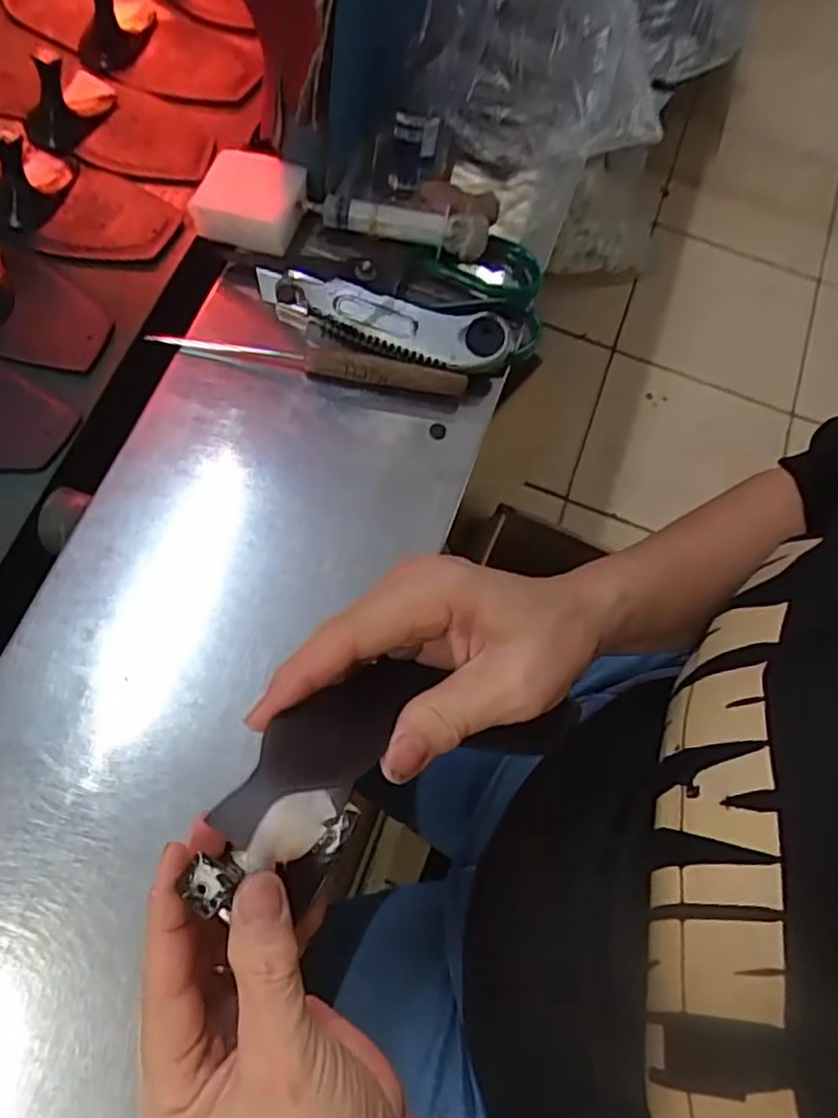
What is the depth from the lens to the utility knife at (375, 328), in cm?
42.7
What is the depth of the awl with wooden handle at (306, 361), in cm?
42.3
